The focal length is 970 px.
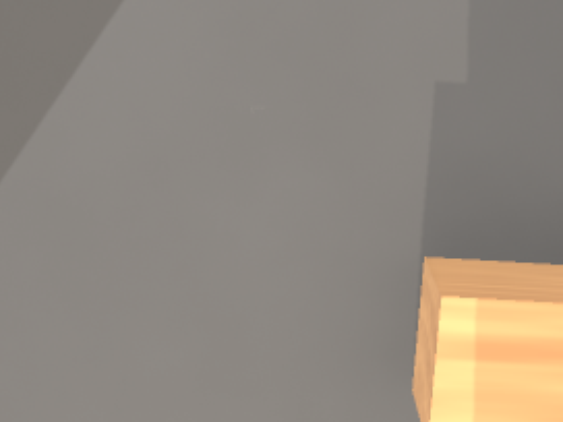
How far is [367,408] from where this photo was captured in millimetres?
281

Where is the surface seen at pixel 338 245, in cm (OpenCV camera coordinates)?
(1.6, 0.9, 27.0)

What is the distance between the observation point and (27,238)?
27.1 cm

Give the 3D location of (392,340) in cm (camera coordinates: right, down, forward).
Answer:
(3.1, 3.6, 27.6)

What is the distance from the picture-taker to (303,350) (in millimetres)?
277

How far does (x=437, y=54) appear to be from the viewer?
0.257m

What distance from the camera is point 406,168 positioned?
265 mm

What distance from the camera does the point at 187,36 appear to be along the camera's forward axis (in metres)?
0.257

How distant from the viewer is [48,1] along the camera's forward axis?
0.256 metres

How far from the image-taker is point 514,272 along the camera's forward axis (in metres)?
0.261

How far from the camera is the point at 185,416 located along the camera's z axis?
0.283m

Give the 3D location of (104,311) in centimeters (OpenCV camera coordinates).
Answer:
(-4.9, 2.8, 27.6)
